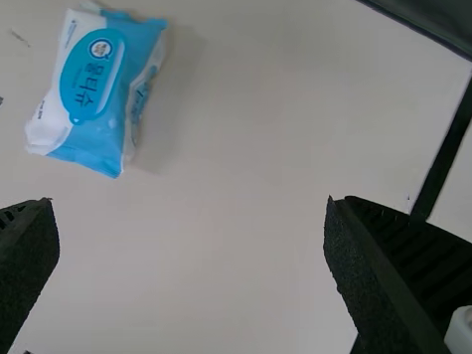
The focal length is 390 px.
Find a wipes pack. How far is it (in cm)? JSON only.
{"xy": [94, 89], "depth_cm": 30.0}
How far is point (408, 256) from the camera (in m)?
0.09
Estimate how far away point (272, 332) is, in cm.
35.2
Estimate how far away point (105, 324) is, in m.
0.34
